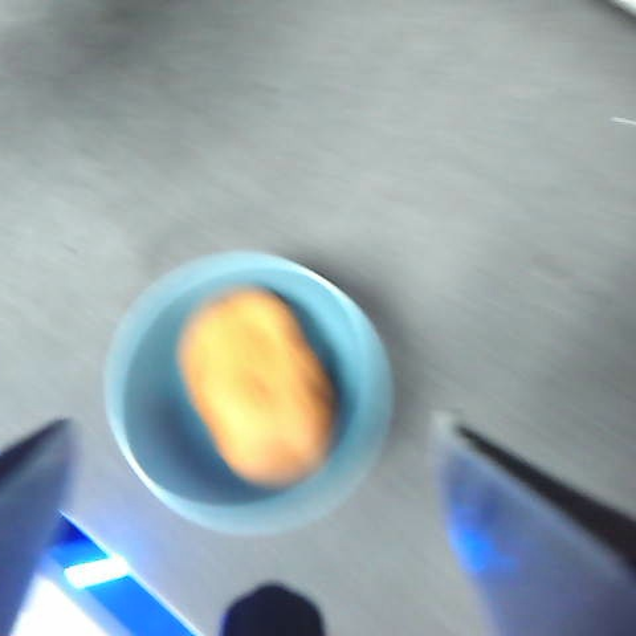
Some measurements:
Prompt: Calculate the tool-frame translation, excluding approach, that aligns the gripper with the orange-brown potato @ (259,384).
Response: 0.2 centimetres left; 5.0 centimetres down

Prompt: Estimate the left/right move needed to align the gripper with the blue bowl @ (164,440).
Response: 4.7 centimetres left

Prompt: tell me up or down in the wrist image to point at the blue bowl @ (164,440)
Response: down

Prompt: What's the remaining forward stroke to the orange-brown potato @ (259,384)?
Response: 11.6 centimetres

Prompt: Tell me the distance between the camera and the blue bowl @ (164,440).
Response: 28.4 centimetres

